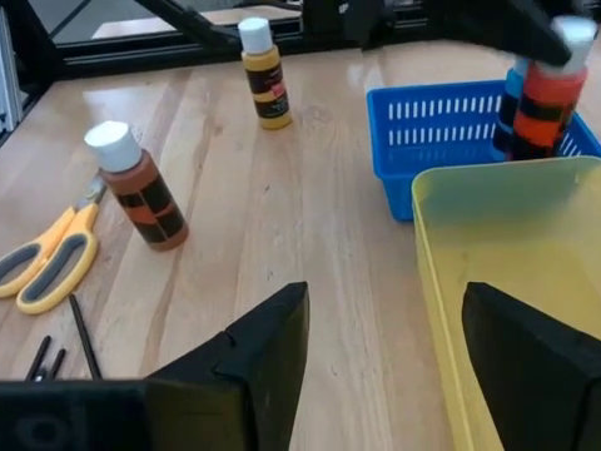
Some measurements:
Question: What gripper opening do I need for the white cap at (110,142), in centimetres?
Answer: Best guess: 2.4 cm.

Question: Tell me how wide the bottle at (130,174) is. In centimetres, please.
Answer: It measures about 3.2 cm.

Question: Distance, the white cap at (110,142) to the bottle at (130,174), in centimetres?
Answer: Straight line: 2.4 cm.

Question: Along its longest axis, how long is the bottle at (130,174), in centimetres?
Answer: 10.1 cm.

